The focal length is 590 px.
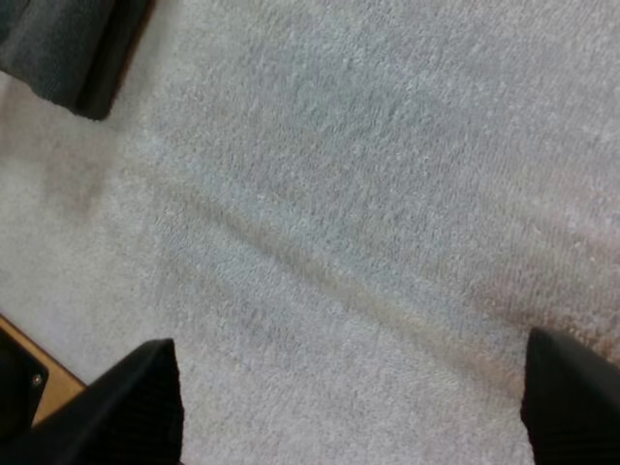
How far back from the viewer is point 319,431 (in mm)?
318

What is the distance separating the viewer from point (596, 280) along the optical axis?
0.258 meters

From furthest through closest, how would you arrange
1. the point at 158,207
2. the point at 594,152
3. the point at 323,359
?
the point at 158,207
the point at 323,359
the point at 594,152

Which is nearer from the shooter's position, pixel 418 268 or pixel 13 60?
pixel 418 268

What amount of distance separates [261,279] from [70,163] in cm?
19.9

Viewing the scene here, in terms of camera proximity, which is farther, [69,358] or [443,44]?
[69,358]

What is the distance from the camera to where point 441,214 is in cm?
29.6

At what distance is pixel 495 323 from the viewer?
0.277 metres

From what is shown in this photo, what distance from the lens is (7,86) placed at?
0.499 m

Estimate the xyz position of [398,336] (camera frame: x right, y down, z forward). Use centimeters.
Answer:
(4.2, 4.8, 30.1)

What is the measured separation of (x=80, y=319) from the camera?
0.422 m

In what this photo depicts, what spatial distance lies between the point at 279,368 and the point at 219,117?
0.162 meters

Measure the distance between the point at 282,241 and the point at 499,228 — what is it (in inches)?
4.85

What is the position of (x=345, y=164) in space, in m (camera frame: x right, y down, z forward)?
(0.016, -0.043, 0.327)

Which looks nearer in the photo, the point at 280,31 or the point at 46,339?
the point at 280,31

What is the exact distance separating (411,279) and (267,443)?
12.5 centimetres

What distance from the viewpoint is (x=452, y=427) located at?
28.3cm

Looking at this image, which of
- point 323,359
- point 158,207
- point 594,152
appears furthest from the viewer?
point 158,207

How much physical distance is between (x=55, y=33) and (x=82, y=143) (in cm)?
7.8

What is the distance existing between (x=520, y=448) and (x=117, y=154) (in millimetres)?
319

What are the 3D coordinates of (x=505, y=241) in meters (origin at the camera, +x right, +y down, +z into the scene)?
(0.089, 0.000, 0.279)

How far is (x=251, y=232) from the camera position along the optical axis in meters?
0.355

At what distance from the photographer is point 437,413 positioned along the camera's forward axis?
0.287m
